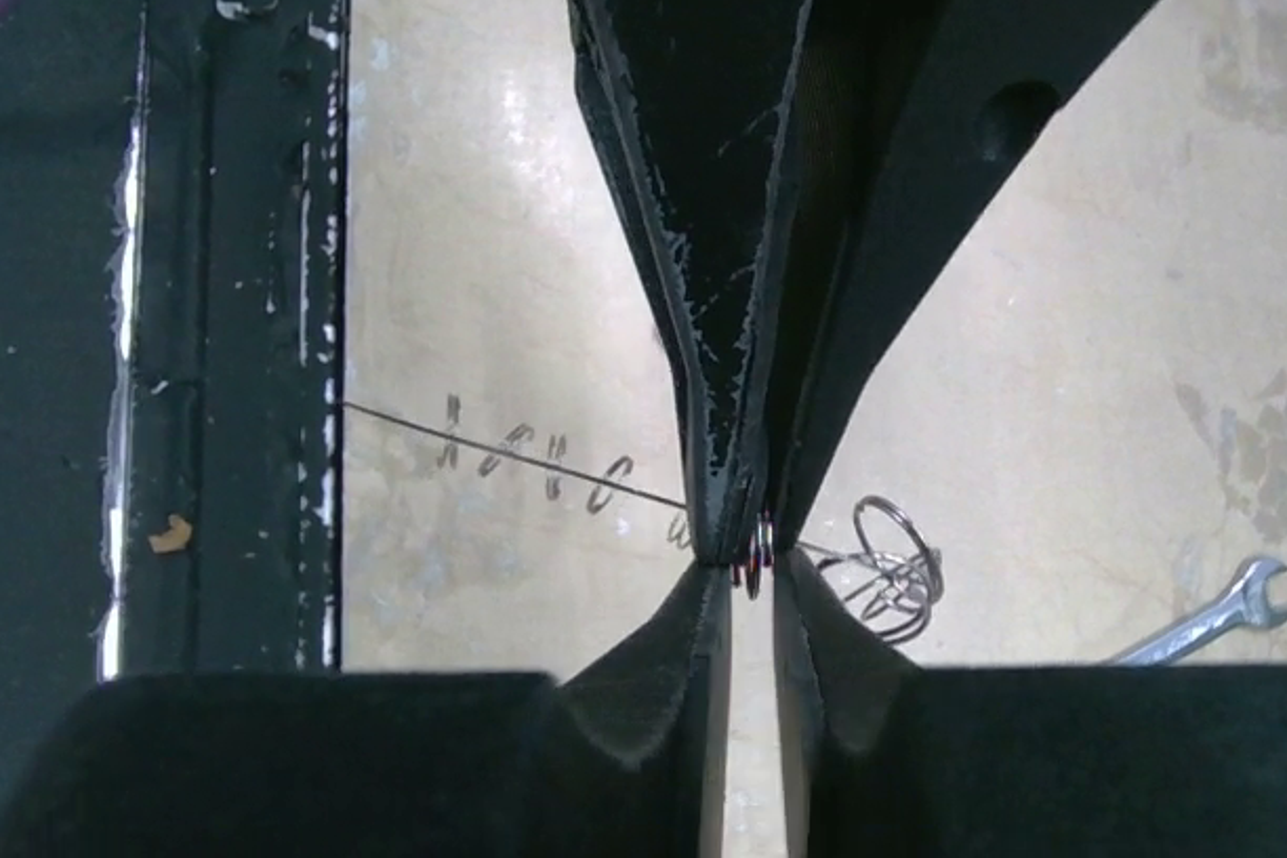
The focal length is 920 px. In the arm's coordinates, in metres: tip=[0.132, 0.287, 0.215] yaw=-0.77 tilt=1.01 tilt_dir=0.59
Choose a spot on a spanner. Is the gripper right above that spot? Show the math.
Spanner: pixel (1241, 606)
Where the gripper would land: (753, 527)
Gap right in the picture ≈ 0.304 m
Gap up in the picture ≈ -0.039 m
Picture right, in the arm's axes = (cos(yaw), sin(yaw)) = (cos(-0.77), sin(-0.77)) = (0.718, -0.696)
Picture up, in the arm's axes = (-sin(yaw), cos(yaw)) = (0.696, 0.718)
Move = gap right · picture right + gap up · picture up = 0.304 · (0.718, -0.696) + (-0.039) · (0.696, 0.718) = (0.191, -0.240) m
Target = tip + move = (0.132, 0.287) + (0.191, -0.240) = (0.323, 0.047) m
Distance to move = √(0.191² + (-0.240)²) = 0.307 m
Lined up (within 0.02 m)? 0.307 ≥ 0.02, so no
